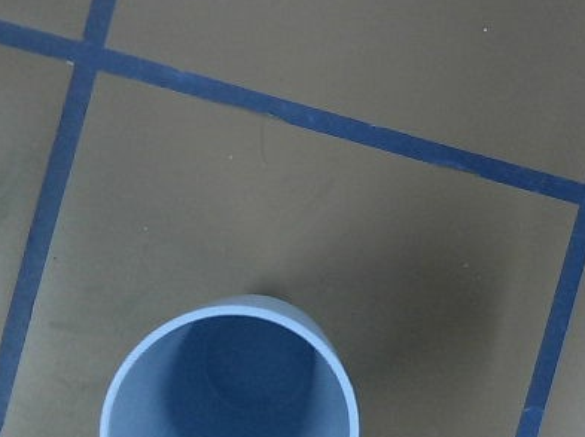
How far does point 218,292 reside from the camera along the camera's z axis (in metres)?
0.313

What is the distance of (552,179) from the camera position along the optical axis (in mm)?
305

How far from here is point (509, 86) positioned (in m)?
0.305

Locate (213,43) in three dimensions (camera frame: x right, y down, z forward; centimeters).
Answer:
(-3.4, -7.7, 31.0)

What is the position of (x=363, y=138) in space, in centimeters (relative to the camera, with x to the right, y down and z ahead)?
(3.2, -3.6, 30.8)

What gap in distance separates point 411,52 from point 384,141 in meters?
0.041

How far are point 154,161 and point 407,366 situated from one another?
0.146 m

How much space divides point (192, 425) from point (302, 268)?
0.083m

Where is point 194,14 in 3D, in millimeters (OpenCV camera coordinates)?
(-42, -90, 310)

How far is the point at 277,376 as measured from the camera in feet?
1.015

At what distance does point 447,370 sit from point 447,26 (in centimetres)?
15.6

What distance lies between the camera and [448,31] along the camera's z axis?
12.02 inches

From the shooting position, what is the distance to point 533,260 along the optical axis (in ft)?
1.003

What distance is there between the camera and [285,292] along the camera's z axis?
311 millimetres

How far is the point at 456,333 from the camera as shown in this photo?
0.308 metres

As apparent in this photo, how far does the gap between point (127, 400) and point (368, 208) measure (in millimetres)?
137

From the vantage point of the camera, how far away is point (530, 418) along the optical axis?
307 millimetres

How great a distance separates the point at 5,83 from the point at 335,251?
0.161m
